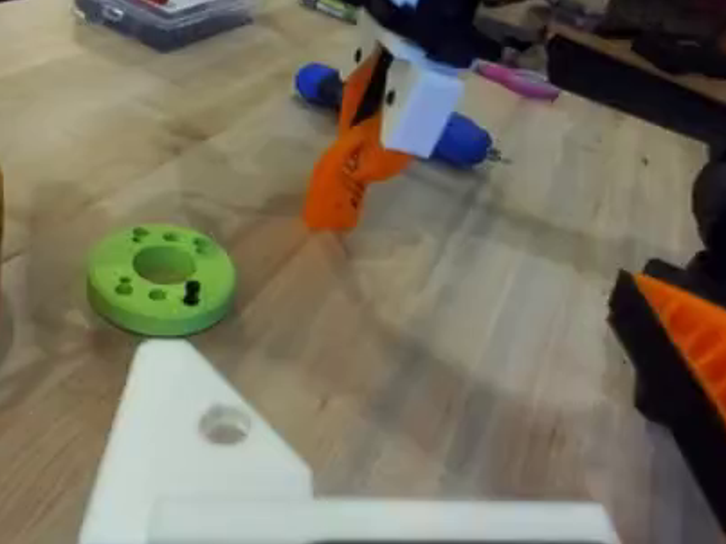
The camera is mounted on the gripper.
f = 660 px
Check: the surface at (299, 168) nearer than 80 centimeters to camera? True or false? true
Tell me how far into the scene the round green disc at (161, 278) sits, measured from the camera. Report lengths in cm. 40.2 centimeters
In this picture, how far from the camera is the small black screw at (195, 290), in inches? 14.7 inches
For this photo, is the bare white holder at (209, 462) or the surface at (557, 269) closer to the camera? the bare white holder at (209, 462)
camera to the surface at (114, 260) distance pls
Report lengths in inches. 15.0 inches
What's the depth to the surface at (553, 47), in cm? 190.5 centimeters
